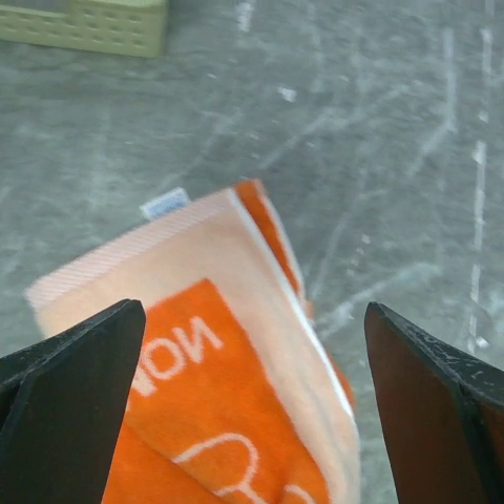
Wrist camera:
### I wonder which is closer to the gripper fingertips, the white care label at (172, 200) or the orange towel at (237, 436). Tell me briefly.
Closest is the orange towel.

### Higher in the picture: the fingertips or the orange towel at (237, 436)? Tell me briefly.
The fingertips are higher in the picture.

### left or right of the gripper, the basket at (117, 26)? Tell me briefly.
Left, I think.

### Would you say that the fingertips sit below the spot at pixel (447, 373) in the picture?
No.

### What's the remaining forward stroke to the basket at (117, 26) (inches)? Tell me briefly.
9.4 inches from the fingertips.

